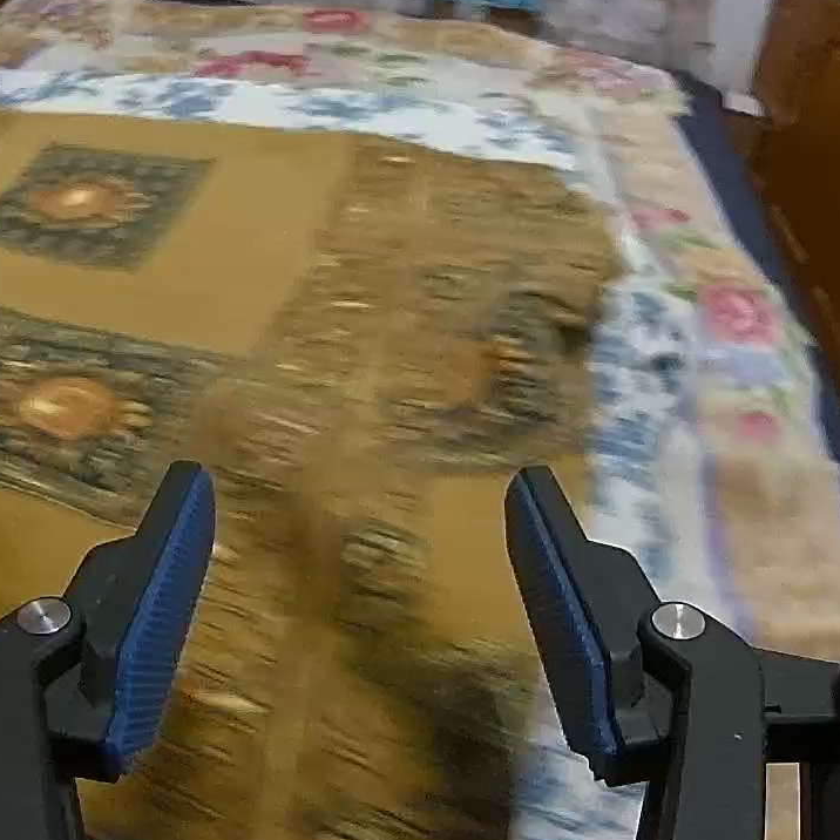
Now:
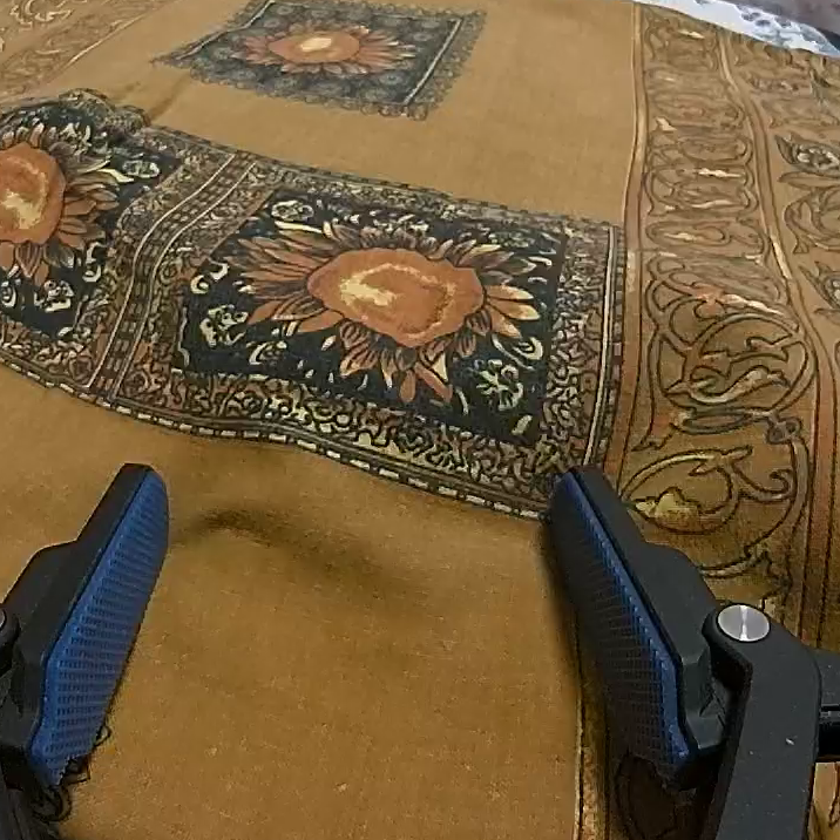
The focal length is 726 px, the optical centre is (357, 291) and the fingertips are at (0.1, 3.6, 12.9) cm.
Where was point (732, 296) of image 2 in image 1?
[280, 419]
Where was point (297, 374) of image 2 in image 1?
out of view
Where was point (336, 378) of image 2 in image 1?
[14, 457]
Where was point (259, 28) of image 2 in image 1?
[40, 183]
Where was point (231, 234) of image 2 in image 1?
out of view
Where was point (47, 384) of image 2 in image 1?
out of view
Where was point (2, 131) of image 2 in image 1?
out of view
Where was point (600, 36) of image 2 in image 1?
[308, 174]
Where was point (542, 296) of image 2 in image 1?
[158, 410]
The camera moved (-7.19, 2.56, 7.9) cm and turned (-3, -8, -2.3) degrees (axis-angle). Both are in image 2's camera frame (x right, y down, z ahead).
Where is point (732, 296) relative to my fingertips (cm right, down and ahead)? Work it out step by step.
Same point in image 1: (280, 419)
Lens distortion: too large to triangulate
Depth ≈ 13.5 cm
Right of the camera ≈ 7.7 cm
Down from the camera ≈ 0.1 cm
Offset = (right, down, depth) − fingertips = (7.7, 0.1, 13.5) − (0.1, 3.6, 12.9) = (7.6, -3.5, 0.6) cm
Between the fingers? no
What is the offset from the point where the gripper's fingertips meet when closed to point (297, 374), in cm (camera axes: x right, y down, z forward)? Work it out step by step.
Same point in image 1: out of view, so can't triangulate
Depth ≈ 13.5 cm
Right of the camera = (x − centre x) × depth ÷ focal length = (297 − 357) × 13.5 ÷ 726 = -1.1 cm
Down from the camera = (y − centre y) × depth ÷ focal length = (374 − 291) × 13.5 ÷ 726 = 1.5 cm
Offset = (right, down, depth) − fingertips = (-1.1, 1.5, 13.5) − (0.1, 3.6, 12.9) = (-1.2, -2.1, 0.6) cm
Between the fingers? no
